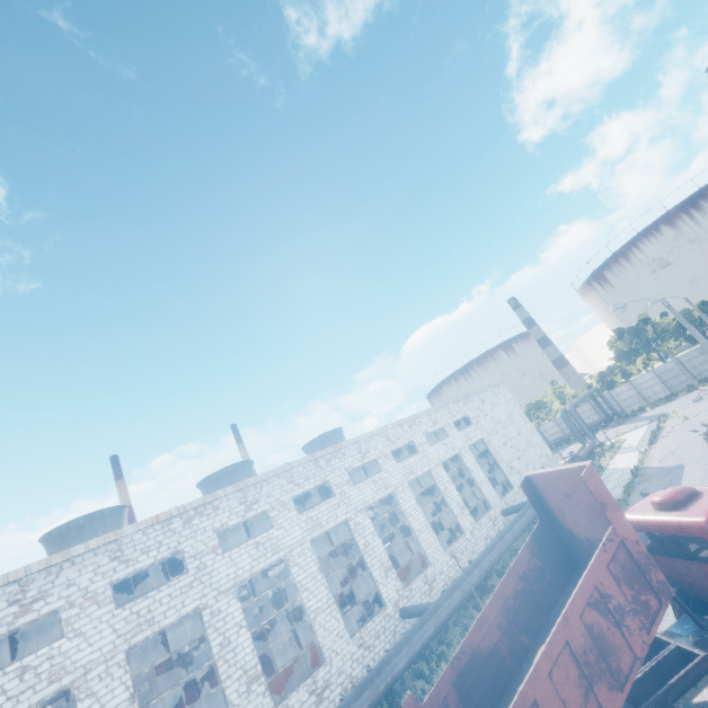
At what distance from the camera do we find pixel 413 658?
15.4 meters

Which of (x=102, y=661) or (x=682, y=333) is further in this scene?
(x=682, y=333)

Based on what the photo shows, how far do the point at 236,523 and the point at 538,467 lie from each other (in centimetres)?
3119

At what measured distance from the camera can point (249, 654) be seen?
16.1 m

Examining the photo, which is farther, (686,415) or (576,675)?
(686,415)

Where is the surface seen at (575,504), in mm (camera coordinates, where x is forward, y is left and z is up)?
(8932, -5510, -3771)

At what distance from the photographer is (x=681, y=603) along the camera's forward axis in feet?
26.9

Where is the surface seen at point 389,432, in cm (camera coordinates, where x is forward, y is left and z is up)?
(2853, -282, -629)

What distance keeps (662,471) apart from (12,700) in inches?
1310

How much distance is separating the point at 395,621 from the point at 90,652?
47.5 feet

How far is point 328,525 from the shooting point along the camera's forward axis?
21.4 meters

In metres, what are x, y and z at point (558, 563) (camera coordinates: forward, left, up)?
(9.82, -5.60, -5.75)

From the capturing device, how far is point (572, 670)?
6.52 metres

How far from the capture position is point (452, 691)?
869 cm

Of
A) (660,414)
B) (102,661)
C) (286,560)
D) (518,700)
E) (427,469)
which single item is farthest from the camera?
(660,414)

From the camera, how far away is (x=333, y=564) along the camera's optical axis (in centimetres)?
5608

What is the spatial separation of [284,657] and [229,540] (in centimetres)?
1742

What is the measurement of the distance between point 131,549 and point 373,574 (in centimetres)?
1294

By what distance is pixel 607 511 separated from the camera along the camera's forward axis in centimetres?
756

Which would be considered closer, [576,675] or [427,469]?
[576,675]

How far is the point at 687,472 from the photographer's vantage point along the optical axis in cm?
2083

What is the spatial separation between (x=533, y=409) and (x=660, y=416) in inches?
935

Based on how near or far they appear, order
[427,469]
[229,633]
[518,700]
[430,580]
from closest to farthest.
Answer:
1. [518,700]
2. [229,633]
3. [430,580]
4. [427,469]
